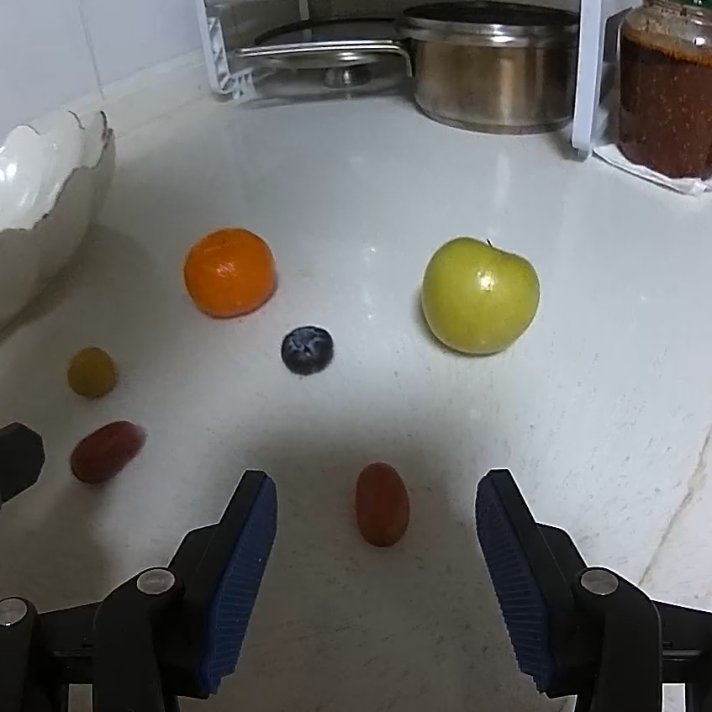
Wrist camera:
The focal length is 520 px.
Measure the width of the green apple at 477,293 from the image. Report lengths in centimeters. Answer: 4.6 centimeters.
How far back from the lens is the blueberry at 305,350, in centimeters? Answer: 20.9 centimeters.
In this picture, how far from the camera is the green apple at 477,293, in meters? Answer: 0.189 meters.
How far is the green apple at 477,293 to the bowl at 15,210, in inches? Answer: 15.4 inches.
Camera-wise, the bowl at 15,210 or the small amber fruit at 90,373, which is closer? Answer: The small amber fruit.
